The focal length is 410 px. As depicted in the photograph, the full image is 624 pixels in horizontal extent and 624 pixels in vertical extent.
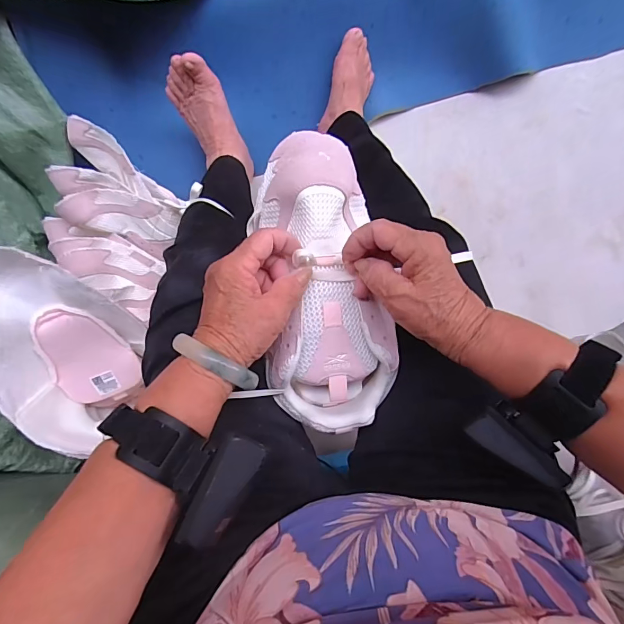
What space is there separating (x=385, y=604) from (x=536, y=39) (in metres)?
0.86

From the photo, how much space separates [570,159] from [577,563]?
68.0 cm

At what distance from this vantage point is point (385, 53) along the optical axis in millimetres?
698

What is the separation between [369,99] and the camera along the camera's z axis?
723 mm

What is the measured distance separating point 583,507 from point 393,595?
342 mm

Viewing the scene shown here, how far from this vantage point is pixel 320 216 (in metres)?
0.34

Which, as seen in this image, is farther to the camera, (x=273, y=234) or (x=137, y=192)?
(x=137, y=192)

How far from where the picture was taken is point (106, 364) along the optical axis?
46.0 cm

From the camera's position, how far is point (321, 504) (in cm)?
32.3

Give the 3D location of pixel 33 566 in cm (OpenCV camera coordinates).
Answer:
(-13.9, 12.7, 20.6)

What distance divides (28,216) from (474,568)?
72.3 cm

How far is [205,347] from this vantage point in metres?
0.28

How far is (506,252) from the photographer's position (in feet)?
2.41

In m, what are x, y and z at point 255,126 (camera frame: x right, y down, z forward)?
(-0.103, -0.334, 0.744)

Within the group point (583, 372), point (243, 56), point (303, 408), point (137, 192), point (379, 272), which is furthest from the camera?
point (243, 56)

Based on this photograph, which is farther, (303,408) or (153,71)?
(153,71)

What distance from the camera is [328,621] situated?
0.750ft

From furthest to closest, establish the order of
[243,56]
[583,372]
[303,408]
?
[243,56]
[303,408]
[583,372]

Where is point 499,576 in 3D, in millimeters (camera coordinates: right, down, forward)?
(117, 165, 258)

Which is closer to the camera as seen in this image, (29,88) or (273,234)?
(273,234)

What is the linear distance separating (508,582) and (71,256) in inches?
23.04

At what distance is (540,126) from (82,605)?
0.89 meters

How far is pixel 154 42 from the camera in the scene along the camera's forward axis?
2.261 feet
